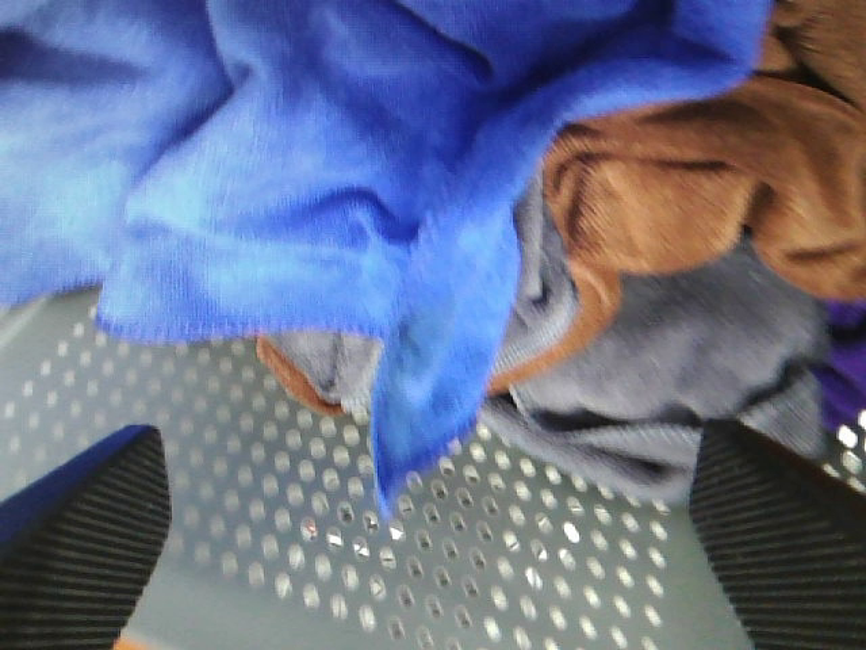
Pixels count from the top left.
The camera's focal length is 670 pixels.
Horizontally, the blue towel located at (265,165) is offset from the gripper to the left.
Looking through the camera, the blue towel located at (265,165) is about eighteen centimetres away.
